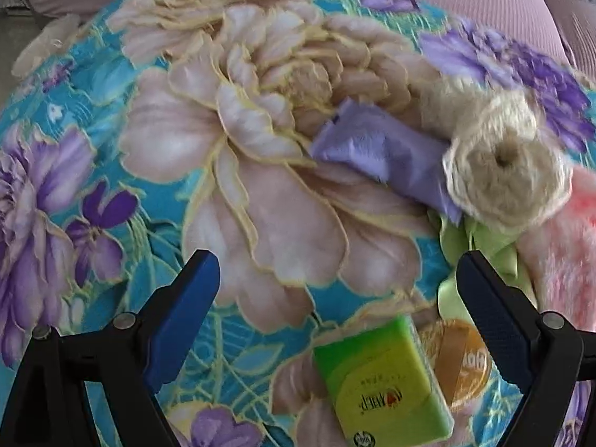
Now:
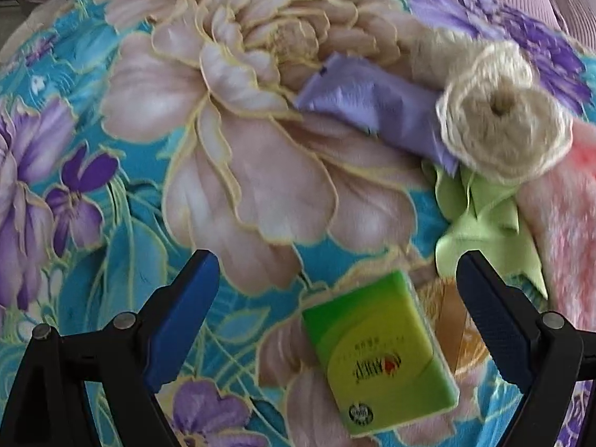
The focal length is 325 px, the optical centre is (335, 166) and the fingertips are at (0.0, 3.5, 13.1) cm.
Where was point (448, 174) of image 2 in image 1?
[452, 223]
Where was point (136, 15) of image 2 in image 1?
[152, 49]
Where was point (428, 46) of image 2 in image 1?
[437, 96]
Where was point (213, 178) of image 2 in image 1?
[231, 221]
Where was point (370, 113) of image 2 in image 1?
[381, 164]
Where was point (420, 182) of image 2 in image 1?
[426, 230]
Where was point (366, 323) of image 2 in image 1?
[372, 362]
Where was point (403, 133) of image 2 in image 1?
[411, 183]
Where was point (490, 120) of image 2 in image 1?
[494, 172]
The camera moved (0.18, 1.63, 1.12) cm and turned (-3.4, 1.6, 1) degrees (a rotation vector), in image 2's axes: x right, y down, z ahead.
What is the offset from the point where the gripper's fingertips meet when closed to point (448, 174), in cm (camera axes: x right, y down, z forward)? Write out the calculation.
Same point in image 1: (452, 223)
Lens distortion: too large to triangulate
Depth ≈ 16.9 cm
Right of the camera ≈ 6.1 cm
Down from the camera ≈ 0.4 cm
Offset = (right, down, depth) − fingertips = (6.1, 0.4, 16.9) − (0.0, 3.5, 13.1) = (6.1, -3.1, 3.8) cm
Would the fingertips close on that exact spot? no
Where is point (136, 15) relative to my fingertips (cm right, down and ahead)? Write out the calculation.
Same point in image 1: (152, 49)
Lens distortion: too large to triangulate
Depth ≈ 23.0 cm
Right of the camera ≈ -18.1 cm
Down from the camera ≈ -13.7 cm
Offset = (right, down, depth) − fingertips = (-18.1, -13.7, 23.0) − (0.0, 3.5, 13.1) = (-18.1, -17.2, 9.9) cm
Would the fingertips close on that exact spot? no
